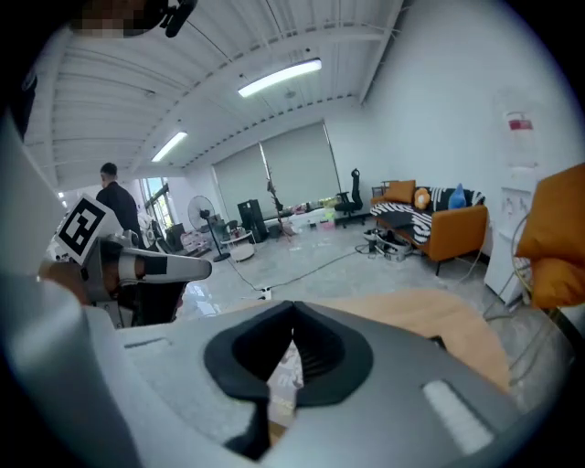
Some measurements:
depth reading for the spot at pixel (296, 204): 4.34 meters
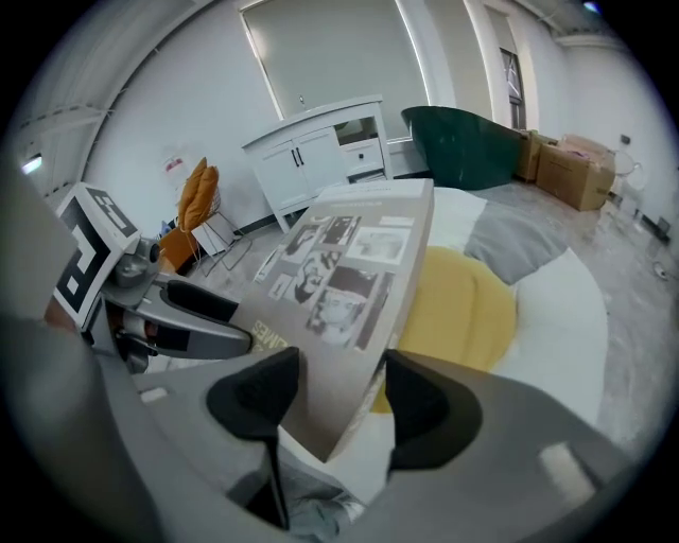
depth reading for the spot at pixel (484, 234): 0.33 meters
